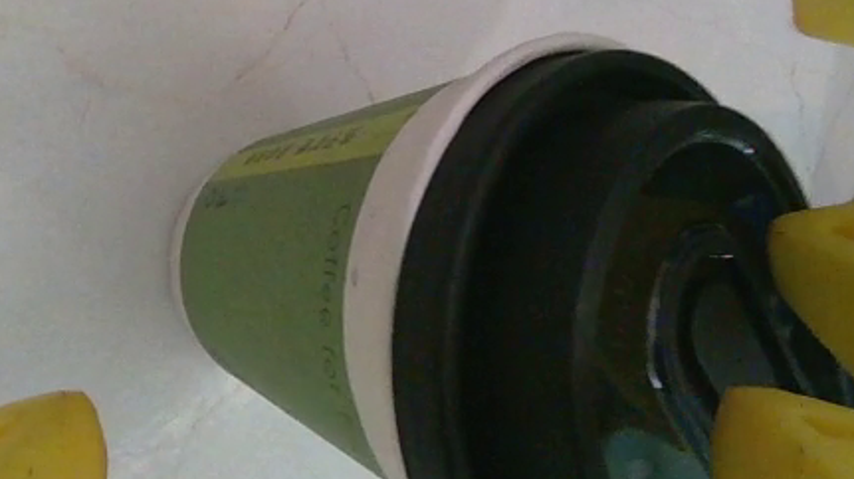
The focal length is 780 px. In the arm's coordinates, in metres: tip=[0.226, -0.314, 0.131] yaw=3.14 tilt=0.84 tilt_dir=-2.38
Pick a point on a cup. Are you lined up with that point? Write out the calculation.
Cup: pixel (304, 301)
Where the gripper would land if lowered straight down: (382, 423)
Error right in the picture: about 0.005 m (measured in the arm's xy plane; from this camera angle, the point appears left of the landing spot)
Error up in the picture: about 0.013 m
Picture right, in the arm's axes = (cos(yaw), sin(yaw)) = (cos(3.14), sin(3.14)) = (-1.000, 0.002)
Picture up, in the arm's axes = (-sin(yaw), cos(yaw)) = (-0.002, -1.000)
Move = error right * picture right + error up * picture up = 0.005 * (-1.000, 0.002) + 0.013 * (-0.002, -1.000) = (-0.005, -0.013) m
New position = tip + move = (0.226, -0.314) + (-0.005, -0.013) = (0.221, -0.327) m
Length of the move = sqrt((-0.005)^2 + (-0.013)^2) = 0.014 m
Lined up (within 0.02 m)? 0.014 < 0.02, so yes
